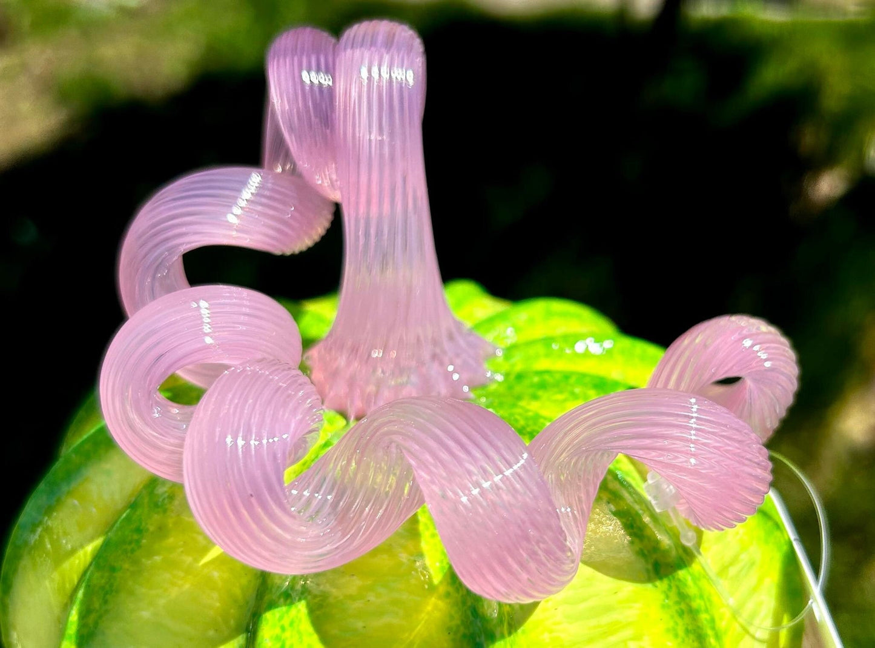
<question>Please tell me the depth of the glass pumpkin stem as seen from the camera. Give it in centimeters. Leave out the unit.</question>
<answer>23.7</answer>
